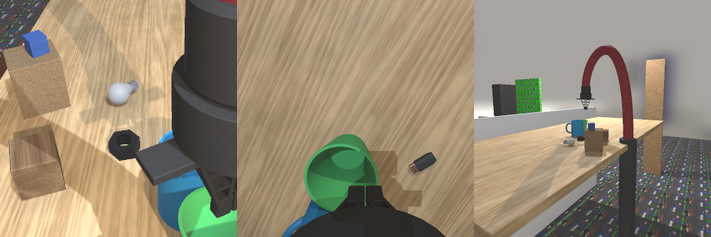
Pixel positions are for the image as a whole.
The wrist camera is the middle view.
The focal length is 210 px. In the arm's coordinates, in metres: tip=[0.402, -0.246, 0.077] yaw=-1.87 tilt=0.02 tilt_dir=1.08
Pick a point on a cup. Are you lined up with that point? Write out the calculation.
Cup: pixel (339, 170)
Going straight down, the gripper lands at: (365, 155)
Offset right in the image ~ -0.038 m
Offset up in the image ~ -0.052 m
Image right, in the arm's axes = (cos(yaw), sin(yaw)) = (cos(-1.87), sin(-1.87)) = (-0.295, -0.956)
Image up, in the arm's axes = (-sin(yaw), cos(yaw)) = (0.956, -0.295)
Move = offset right * image right + offset up * image up = -0.038 * (-0.295, -0.956) + (-0.052) * (0.956, -0.295) = (-0.039, 0.052) m
New position = tip + move = (0.402, -0.246) + (-0.039, 0.052) = (0.363, -0.194) m
Distance to move = sqrt((-0.039)**2 + 0.052**2) = 0.065 m
Lined up (within 0.02 m)? 0.065 >= 0.02, so no
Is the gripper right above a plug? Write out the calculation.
Plug: pixel (422, 162)
Going straight down, the gripper lands at: (365, 155)
Offset right in the image ~ 0.081 m
Offset up in the image ~ -0.039 m
Image right, in the arm's axes = (cos(yaw), sin(yaw)) = (cos(-1.87), sin(-1.87)) = (-0.295, -0.956)
Image up, in the arm's axes = (-sin(yaw), cos(yaw)) = (0.956, -0.295)
Move = offset right * image right + offset up * image up = 0.081 * (-0.295, -0.956) + (-0.039) * (0.956, -0.295) = (-0.061, -0.066) m
New position = tip + move = (0.402, -0.246) + (-0.061, -0.066) = (0.341, -0.312) m
Distance to move = sqrt((-0.061)**2 + (-0.066)**2) = 0.090 m
Lined up (within 0.02 m)? 0.090 >= 0.02, so no
